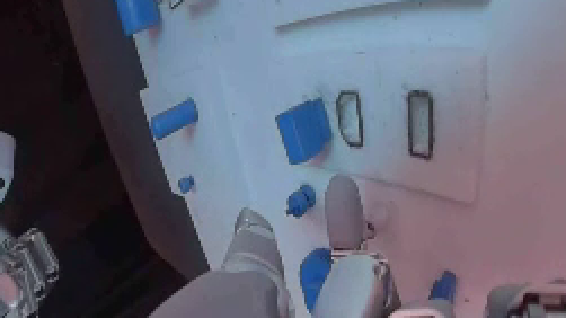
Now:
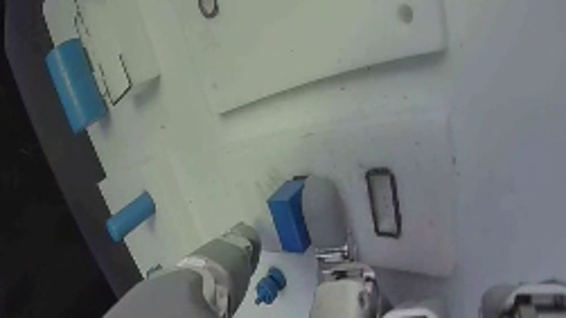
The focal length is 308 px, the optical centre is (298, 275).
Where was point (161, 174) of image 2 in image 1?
[208, 83]
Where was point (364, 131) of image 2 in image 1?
[410, 57]
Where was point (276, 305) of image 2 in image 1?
[304, 220]
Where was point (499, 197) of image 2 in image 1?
[523, 138]
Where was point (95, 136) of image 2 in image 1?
[142, 44]
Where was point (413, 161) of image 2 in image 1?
[451, 89]
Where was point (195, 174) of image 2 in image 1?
[242, 84]
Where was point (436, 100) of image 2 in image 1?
[476, 40]
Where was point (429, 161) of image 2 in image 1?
[465, 92]
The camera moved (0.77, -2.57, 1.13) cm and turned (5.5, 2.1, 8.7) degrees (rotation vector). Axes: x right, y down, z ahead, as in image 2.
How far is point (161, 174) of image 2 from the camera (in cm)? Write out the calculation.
Same point in image 1: (208, 83)
Lens distortion: too large to triangulate
Estimated depth ≈ 20.6 cm
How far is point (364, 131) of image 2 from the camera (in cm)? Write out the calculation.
Same point in image 1: (410, 57)
Lens distortion: too large to triangulate
Estimated depth ≈ 11.0 cm
